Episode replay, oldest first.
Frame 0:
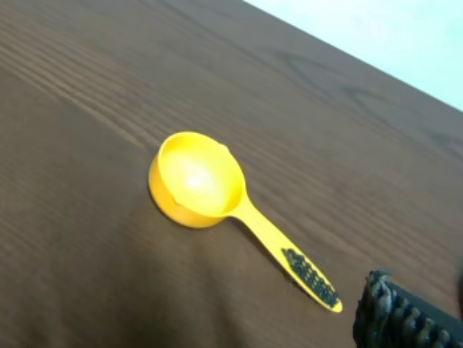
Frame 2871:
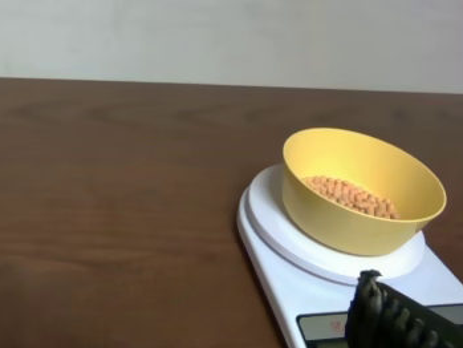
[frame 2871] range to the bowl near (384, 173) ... 39.2 centimetres
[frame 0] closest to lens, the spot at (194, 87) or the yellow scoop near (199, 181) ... the yellow scoop near (199, 181)
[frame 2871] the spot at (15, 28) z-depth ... 51.0 centimetres
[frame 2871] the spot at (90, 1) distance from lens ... 52.5 centimetres
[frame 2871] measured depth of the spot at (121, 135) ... 47.9 centimetres
